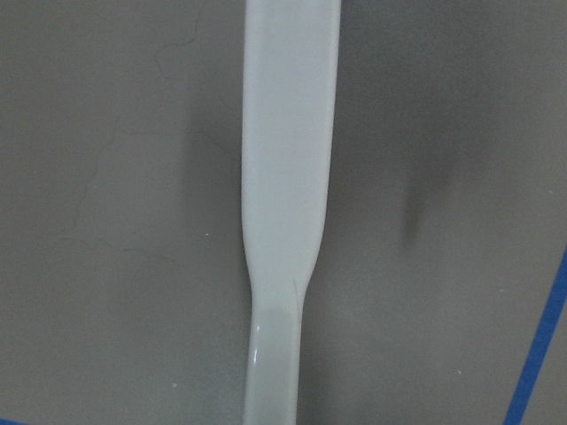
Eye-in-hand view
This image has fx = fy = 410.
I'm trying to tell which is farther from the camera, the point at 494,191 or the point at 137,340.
The point at 137,340
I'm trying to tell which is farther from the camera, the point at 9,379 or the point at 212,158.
The point at 9,379
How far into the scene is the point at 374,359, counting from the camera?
Roughly 24.8cm
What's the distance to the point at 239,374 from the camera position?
Roughly 25.7cm
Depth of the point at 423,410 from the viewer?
Roughly 25.3cm
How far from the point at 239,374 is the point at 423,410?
Roughly 11.6cm
